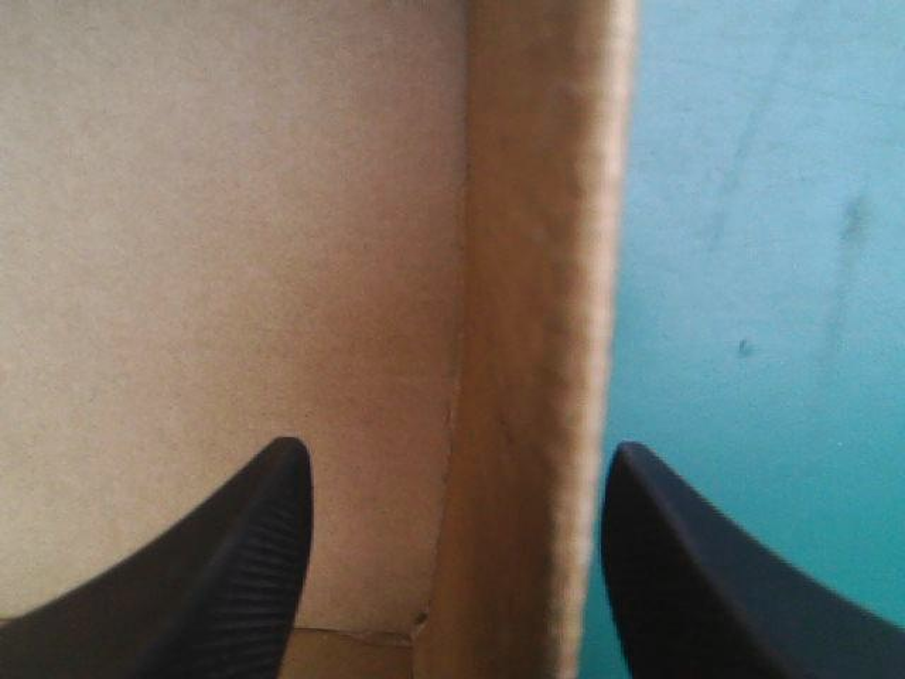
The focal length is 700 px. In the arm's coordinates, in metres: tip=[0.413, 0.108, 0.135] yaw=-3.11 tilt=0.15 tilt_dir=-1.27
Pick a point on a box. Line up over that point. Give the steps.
Box: pixel (321, 222)
Where the gripper would land: (464, 401)
Error right in the picture ≈ -0.033 m
Error up in the picture ≈ 0.042 m
Picture right, in the arm's axes = (cos(yaw), sin(yaw)) = (cos(-3.11), sin(-3.11)) = (-1.000, -0.032)
Picture up, in the arm's axes = (-sin(yaw), cos(yaw)) = (0.032, -1.000)
Move = error right × picture right + error up × picture up = -0.033 × (-1.000, -0.032) + 0.042 × (0.032, -1.000) = (0.034, -0.041) m
New position = tip + move = (0.413, 0.108) + (0.034, -0.041) = (0.447, 0.067) m
Distance to move = √(0.034² + (-0.041)²) = 0.053 m
Lined up to begin with (within 0.02 m)? 0.053 ≥ 0.02, so no
